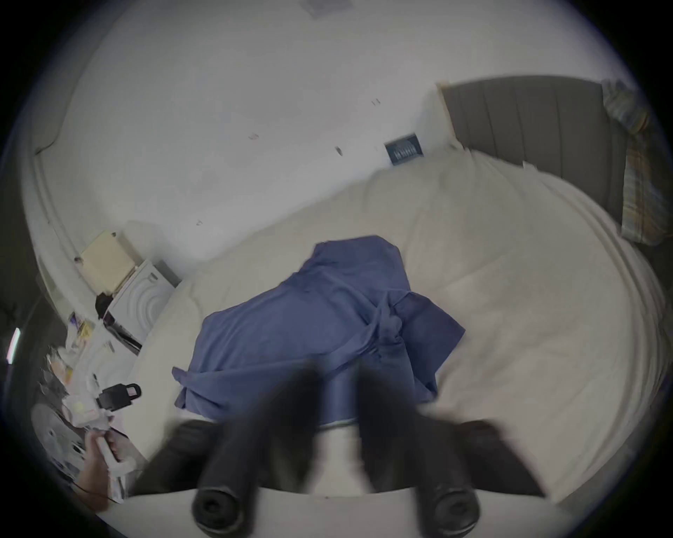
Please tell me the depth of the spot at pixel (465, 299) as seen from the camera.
In this image, the depth of the spot at pixel (465, 299) is roughly 10.3 inches.

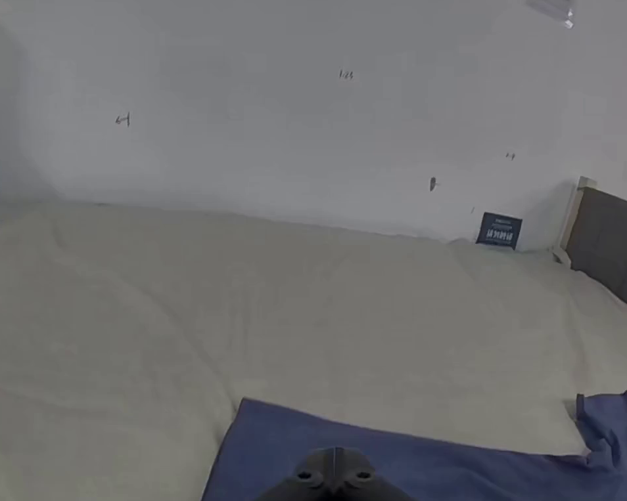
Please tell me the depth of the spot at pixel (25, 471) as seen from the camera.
In this image, the depth of the spot at pixel (25, 471) is roughly 9.0 inches.

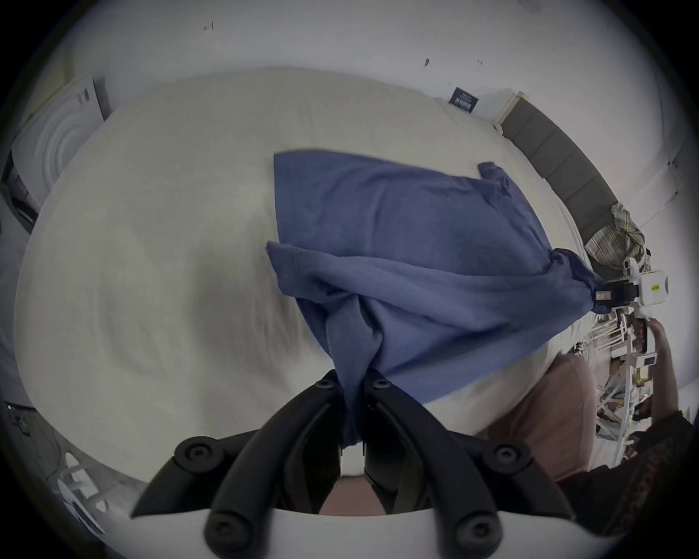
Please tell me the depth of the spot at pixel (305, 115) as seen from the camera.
In this image, the depth of the spot at pixel (305, 115) is roughly 12.3 inches.

